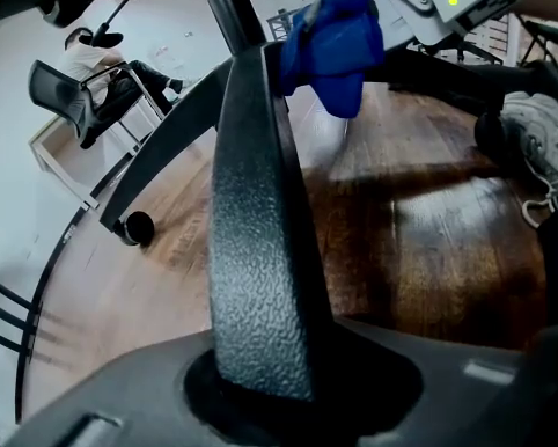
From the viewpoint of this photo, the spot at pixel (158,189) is 46.6cm away.
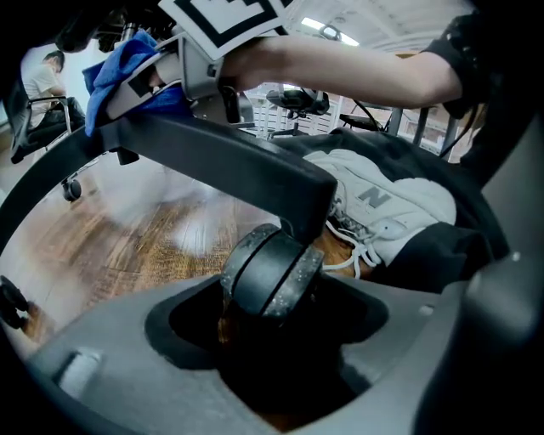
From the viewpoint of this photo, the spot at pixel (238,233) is 15.6cm away.
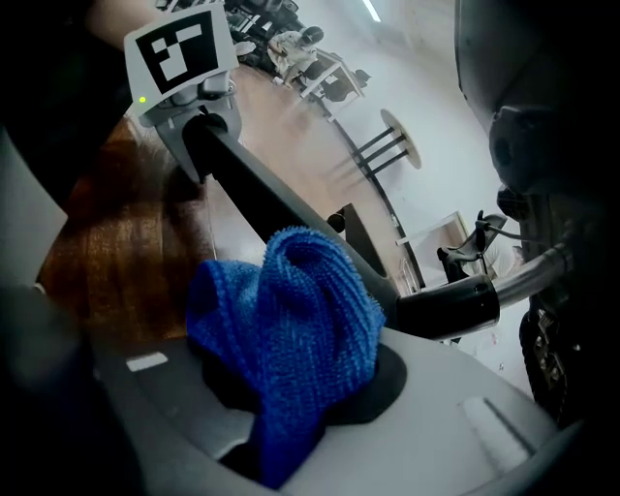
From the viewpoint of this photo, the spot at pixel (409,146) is 152.8cm away.
